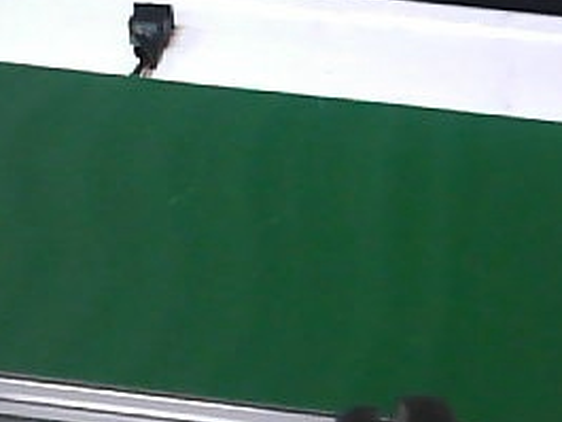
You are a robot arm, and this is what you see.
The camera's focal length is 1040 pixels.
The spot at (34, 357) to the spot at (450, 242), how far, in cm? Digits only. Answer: 14.3
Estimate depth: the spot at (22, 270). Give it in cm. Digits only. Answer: 36.6
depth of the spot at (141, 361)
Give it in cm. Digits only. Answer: 33.6
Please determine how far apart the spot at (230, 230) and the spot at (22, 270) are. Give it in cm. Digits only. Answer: 7.1
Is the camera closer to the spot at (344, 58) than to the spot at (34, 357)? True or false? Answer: False.
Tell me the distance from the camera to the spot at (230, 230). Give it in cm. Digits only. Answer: 37.3
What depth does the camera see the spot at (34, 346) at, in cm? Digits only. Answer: 34.2
